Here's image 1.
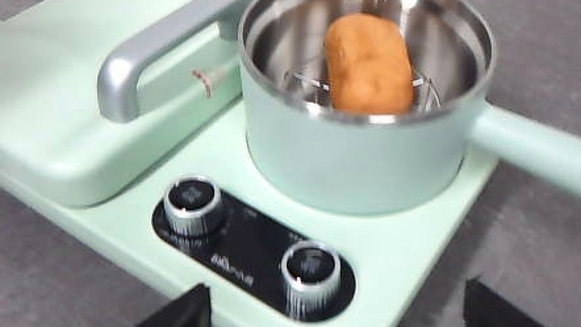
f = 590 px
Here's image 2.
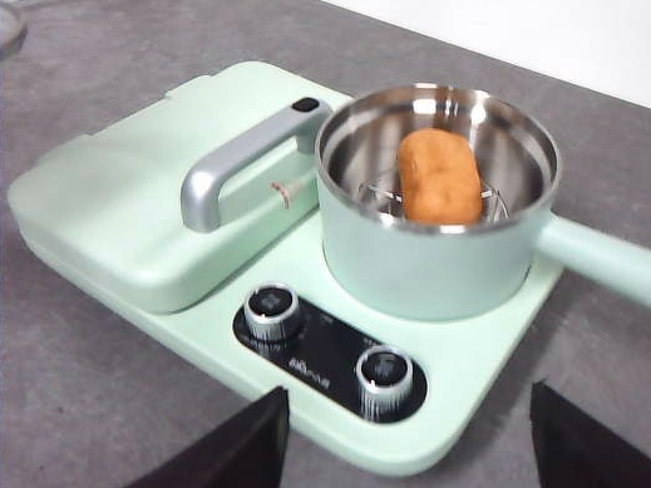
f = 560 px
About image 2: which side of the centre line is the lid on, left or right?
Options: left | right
left

